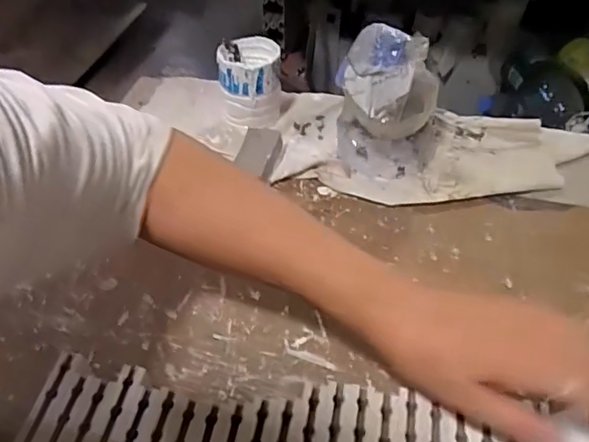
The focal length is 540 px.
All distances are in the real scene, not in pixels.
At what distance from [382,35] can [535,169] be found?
0.208 m

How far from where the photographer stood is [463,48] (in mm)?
1575

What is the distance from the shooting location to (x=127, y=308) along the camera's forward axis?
1.472ft

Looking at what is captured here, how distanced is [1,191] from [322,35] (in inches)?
58.65

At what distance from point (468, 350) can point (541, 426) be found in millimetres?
51

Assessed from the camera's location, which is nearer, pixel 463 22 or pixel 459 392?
pixel 459 392

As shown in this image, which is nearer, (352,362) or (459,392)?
(459,392)

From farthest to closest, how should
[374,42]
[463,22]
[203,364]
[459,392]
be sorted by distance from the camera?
[463,22]
[374,42]
[203,364]
[459,392]

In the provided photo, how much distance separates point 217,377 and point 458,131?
385 mm

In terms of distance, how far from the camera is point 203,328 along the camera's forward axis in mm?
436

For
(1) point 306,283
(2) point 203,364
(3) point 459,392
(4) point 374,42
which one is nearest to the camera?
(3) point 459,392

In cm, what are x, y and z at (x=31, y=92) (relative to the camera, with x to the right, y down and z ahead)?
(-13.8, -6.7, 28.1)

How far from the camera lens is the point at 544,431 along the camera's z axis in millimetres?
289

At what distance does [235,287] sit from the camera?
1.509ft

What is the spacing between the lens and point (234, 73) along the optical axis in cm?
56.8

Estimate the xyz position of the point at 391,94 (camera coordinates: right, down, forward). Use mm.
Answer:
(91, -119, 519)

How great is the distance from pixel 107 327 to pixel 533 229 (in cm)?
38.5

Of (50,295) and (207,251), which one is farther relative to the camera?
(50,295)

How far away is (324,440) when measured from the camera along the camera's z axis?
33.6 centimetres

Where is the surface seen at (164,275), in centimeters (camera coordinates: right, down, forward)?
(-11.6, 4.8, 47.7)

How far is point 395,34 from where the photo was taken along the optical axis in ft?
1.690

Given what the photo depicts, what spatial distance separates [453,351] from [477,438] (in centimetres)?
6.8

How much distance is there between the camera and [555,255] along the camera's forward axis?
0.484m
